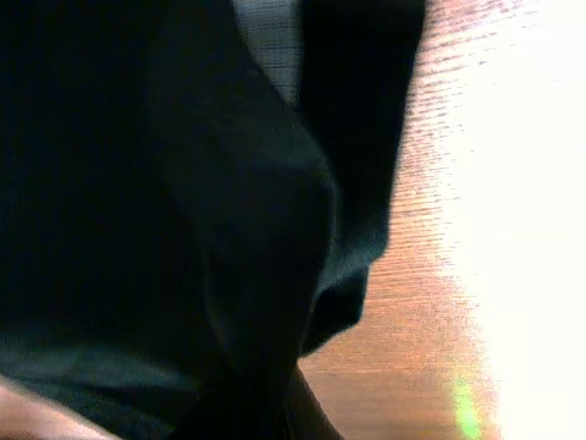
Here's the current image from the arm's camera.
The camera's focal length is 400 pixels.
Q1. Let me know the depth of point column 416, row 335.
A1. 18.4 cm

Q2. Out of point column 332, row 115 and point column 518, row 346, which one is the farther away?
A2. point column 518, row 346

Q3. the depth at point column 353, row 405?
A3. 24.0 cm

